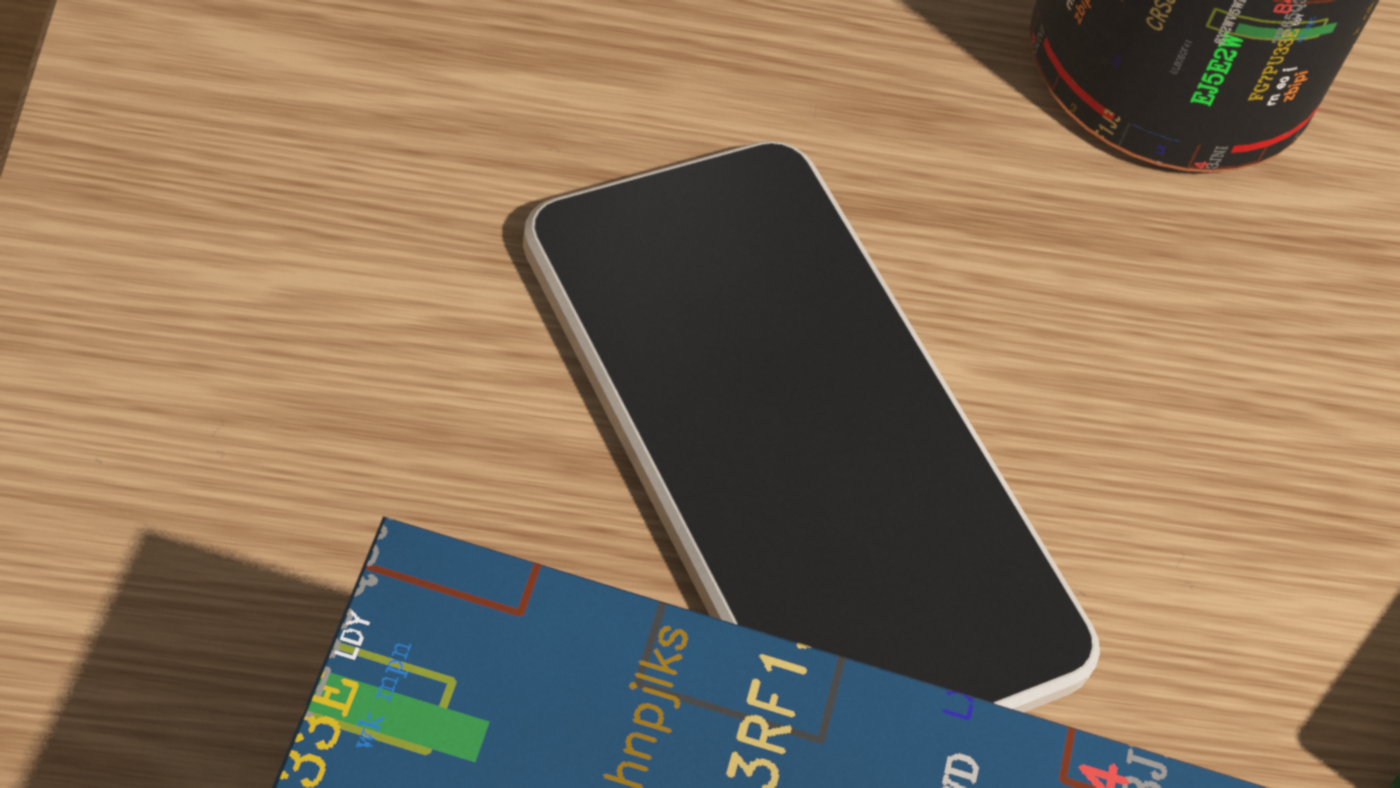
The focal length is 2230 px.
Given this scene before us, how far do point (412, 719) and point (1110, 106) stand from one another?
9.83 inches

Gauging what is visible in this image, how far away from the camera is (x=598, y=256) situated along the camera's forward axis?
489 mm

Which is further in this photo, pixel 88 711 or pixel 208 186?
pixel 208 186

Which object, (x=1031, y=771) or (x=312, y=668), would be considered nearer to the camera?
(x=1031, y=771)

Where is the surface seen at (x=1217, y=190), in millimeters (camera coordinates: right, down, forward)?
(125, -49, 539)

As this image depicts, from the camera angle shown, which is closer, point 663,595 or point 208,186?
point 663,595

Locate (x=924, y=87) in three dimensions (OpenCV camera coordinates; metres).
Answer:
(0.055, -0.075, 0.543)

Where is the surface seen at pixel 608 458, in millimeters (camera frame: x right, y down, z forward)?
(-19, 14, 470)

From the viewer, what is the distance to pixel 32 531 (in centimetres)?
44.1

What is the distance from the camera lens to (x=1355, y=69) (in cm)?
56.9

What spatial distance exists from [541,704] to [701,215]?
0.531ft

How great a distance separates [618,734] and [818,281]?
0.509 ft

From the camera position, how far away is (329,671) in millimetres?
367

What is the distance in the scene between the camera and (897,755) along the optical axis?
1.227 ft

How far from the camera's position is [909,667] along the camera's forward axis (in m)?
0.444

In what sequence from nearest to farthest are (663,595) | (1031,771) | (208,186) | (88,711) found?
(1031,771) → (88,711) → (663,595) → (208,186)

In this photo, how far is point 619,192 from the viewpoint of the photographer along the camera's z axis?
0.500 meters

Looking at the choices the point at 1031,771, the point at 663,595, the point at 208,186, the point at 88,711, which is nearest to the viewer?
the point at 1031,771

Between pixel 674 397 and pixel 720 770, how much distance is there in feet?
0.397

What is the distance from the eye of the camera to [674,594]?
0.455 meters

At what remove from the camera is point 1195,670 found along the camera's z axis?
0.463 meters

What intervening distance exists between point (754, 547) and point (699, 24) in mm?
151

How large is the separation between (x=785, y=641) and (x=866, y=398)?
10.7 cm
